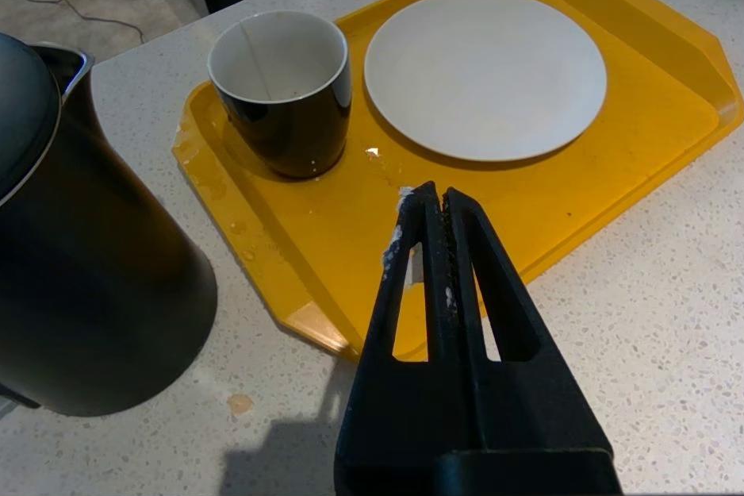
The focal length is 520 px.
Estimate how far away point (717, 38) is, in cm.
44.3
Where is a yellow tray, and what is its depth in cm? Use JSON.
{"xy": [305, 228], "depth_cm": 37.8}
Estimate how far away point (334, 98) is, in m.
0.335
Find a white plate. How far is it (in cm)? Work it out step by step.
Location: (485, 73)
Endpoints: (365, 75), (605, 75)
Span in the image = 605 − 365 = 240 px
True span ≈ 20.4 cm
Distance = focal length × true span / span in the image = 520 × 20.4 / 240 = 44.2 cm
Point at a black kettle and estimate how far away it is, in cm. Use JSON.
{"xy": [51, 279], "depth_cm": 21.6}
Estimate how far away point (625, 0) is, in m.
0.472
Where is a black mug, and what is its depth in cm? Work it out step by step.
Location: (281, 53)
Endpoints: (279, 11), (279, 173)
Span in the image = 173 − 11 = 162 px
True span ≈ 11.2 cm
Distance = focal length × true span / span in the image = 520 × 11.2 / 162 = 36.0 cm
